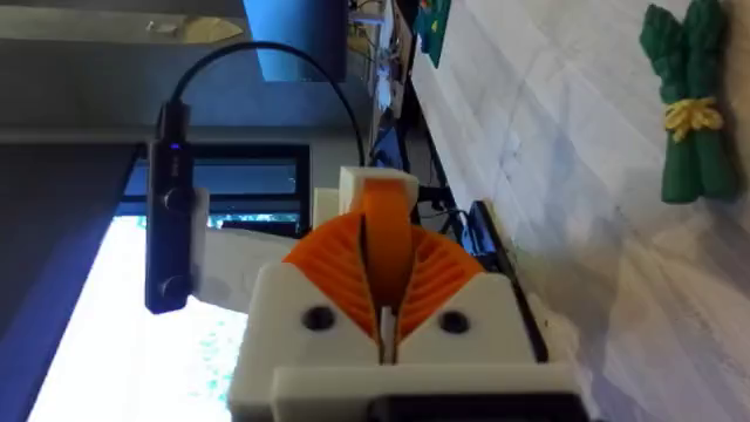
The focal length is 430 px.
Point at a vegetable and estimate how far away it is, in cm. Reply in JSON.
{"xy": [690, 107], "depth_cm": 19.5}
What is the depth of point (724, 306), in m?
0.20
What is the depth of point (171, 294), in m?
0.31
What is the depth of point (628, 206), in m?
0.26
